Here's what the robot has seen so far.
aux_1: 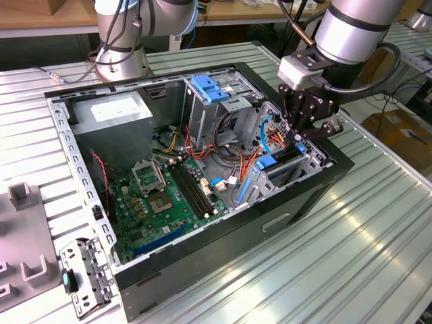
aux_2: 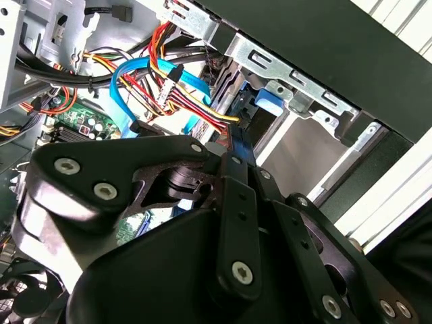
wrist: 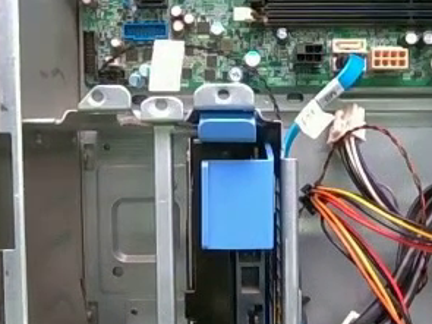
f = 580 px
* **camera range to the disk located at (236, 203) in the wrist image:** 7 in.
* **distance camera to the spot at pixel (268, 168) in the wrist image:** 7 in.
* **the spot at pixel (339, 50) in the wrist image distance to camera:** 12 in.
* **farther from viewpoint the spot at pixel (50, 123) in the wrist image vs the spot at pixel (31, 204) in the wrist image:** The spot at pixel (31, 204) in the wrist image.
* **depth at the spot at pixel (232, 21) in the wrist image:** 12 in.
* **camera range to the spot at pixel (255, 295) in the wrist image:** 7 in.
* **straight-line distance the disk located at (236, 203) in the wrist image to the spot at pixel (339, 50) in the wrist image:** 6 in.
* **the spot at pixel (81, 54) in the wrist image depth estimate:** 12 in.
